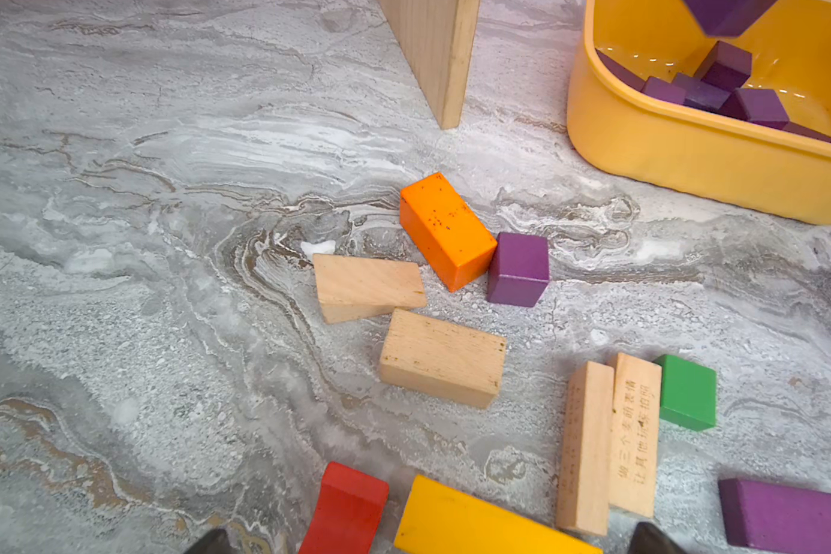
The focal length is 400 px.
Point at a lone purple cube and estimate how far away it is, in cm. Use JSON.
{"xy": [518, 268], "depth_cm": 22.2}
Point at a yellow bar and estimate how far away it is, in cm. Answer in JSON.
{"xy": [497, 550], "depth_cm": 17.8}
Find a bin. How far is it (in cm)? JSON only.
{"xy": [734, 166], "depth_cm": 25.9}
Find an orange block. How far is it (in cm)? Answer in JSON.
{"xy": [448, 229], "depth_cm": 23.0}
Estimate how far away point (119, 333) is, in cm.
21.8
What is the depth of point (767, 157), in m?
0.246
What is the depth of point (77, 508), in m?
0.183
